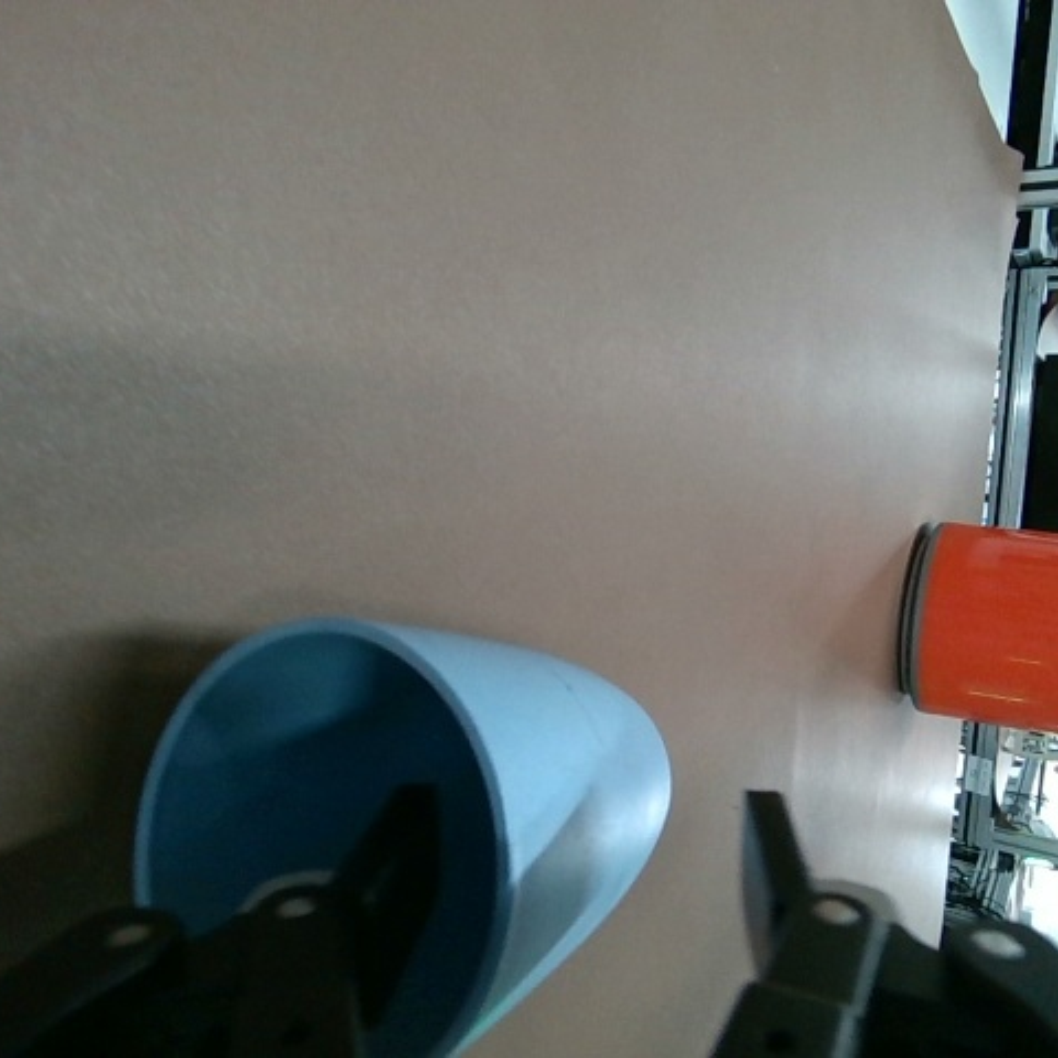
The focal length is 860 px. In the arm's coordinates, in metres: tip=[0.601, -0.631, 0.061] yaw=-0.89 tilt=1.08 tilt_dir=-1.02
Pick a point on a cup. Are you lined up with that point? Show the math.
Cup: pixel (574, 752)
Going straight down, the gripper lands at: (590, 861)
Gap right in the picture ≈ -0.002 m
Gap up in the picture ≈ 0.023 m
Picture right, in the arm's axes = (cos(yaw), sin(yaw)) = (cos(-0.89), sin(-0.89)) = (0.629, -0.777)
Picture up, in the arm's axes = (-sin(yaw), cos(yaw)) = (0.777, 0.629)
Move = gap right × picture right + gap up × picture up = -0.002 × (0.629, -0.777) + 0.023 × (0.777, 0.629) = (0.017, 0.016) m
Target = tip + move = (0.601, -0.631) + (0.017, 0.016) = (0.618, -0.615) m
Distance to move = √(0.017² + 0.016²) = 0.023 m
Lined up (within 0.02 m)? 0.023 ≥ 0.02, so no
